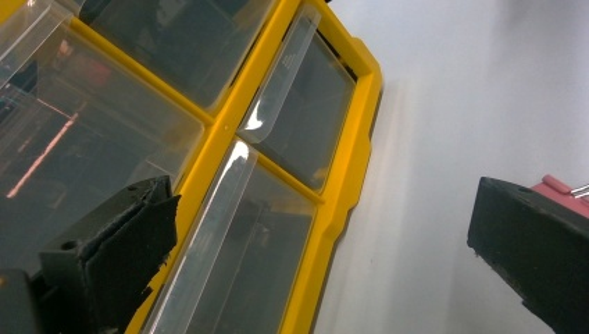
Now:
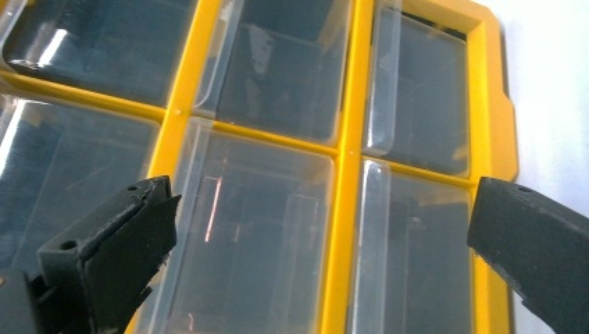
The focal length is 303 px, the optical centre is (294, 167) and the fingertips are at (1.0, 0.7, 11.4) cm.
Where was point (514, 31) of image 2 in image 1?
[390, 91]
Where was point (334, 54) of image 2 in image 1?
[243, 38]
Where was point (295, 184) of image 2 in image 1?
[153, 147]
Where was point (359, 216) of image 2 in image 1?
[210, 193]
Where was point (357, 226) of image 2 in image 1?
[205, 202]
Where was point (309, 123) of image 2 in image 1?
[197, 83]
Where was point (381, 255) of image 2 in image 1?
[218, 241]
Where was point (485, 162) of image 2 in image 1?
[337, 185]
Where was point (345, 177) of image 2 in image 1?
[210, 149]
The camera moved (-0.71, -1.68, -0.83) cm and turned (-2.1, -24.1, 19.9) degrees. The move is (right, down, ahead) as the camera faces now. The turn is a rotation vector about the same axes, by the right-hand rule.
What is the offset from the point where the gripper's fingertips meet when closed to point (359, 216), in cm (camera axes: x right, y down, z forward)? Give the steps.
Same point in image 1: (210, 193)
Lens distortion: small
Without the rotation = (210, 193) rotated by (2.1, 24.1, -19.9) degrees = (349, 186)
Parallax in y = 186 - 216 = -30 px
Pixels from centre = 186 - 167 = 19 px
Depth = (focal length × move down - pixels from centre × move ahead) / parallax = (303 × (-1.68) - 19 × (-0.83)) / (-30) = (-509.04 - (-15.77)) / (-30) = -493.27 / (-30) = 16.4 cm
Right of the camera = (x - centre x) × depth / focal length = (359 - 294) × 16.4 / 303 = 3.5 cm
Down from the camera = (y - centre y) × depth / focal length = (216 - 167) × 16.4 / 303 = 2.7 cm
From the fingertips = (right, down, depth) - fingertips = (3.5, 2.7, 16.4) - (1.0, 0.7, 11.4) = (2.5, 2.0, 5.0) cm
Between the fingers? no
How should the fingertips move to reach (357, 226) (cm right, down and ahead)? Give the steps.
Same point in image 1: (205, 202)
Lens distortion: small
Without the rotation = (205, 202) rotated by (2.1, 24.1, -19.9) degrees = (348, 196)
Parallax in y = 196 - 226 = -30 px
Pixels from centre = 196 - 167 = 29 px
Depth = (focal length × move down - pixels from centre × move ahead) / parallax = (303 × (-1.68) - 29 × (-0.83)) / (-30) = (-509.04 - (-24.07)) / (-30) = -484.97 / (-30) = 16.2 cm
Right of the camera = (x - centre x) × depth / focal length = (357 - 294) × 16.2 / 303 = 3.4 cm
Down from the camera = (y - centre y) × depth / focal length = (226 - 167) × 16.2 / 303 = 3.2 cm
From the fingertips = (right, down, depth) - fingertips = (3.4, 3.2, 16.2) - (1.0, 0.7, 11.4) = (2.4, 2.5, 4.8) cm
Between the fingers? no
